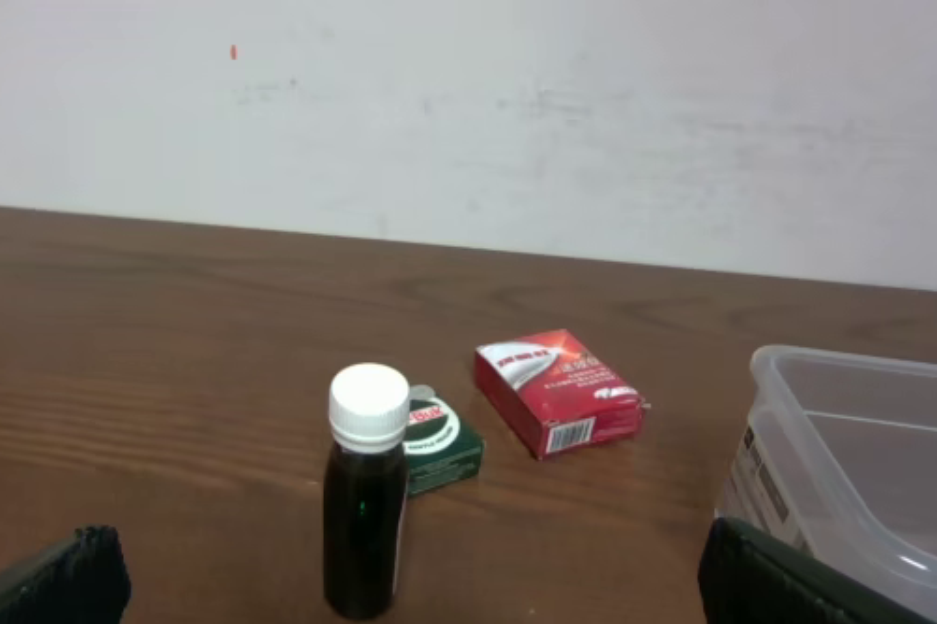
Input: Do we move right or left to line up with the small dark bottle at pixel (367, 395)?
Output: left
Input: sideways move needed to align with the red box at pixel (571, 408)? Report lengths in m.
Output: right 0.100 m
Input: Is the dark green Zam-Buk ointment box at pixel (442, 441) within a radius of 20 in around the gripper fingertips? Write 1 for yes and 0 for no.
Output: 1
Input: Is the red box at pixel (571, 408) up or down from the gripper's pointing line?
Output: down
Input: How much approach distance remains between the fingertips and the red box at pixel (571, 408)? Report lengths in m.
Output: about 0.225 m
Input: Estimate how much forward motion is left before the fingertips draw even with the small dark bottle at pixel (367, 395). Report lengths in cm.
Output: about 11.3 cm
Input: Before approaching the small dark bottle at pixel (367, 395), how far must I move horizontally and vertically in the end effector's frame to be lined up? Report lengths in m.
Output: left 0.010 m, then down 0.041 m
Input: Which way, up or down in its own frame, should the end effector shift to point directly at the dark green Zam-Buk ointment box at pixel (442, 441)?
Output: down
